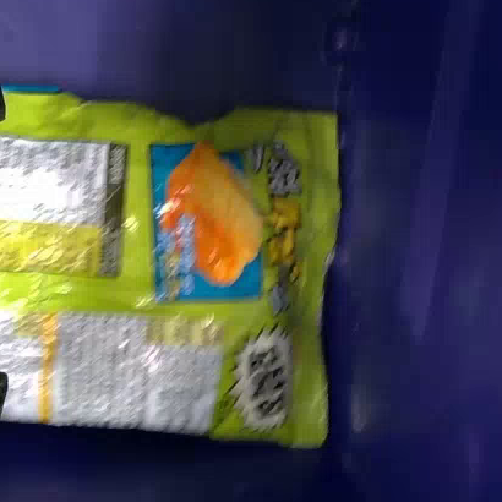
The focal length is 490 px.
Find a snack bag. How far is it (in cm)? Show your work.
Position in the image: (134, 266)
Endpoints: (69, 425), (80, 98)
Size in pixels = √((80 - 69)² + (425 - 98)²) = 327 px
Real size ≈ 14.6 cm
Distance = focal length × real size / size in pixels = 490 × 14.6 / 327 = 21.9 cm
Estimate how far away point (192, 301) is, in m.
0.213
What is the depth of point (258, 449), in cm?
24.4
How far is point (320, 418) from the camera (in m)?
0.246
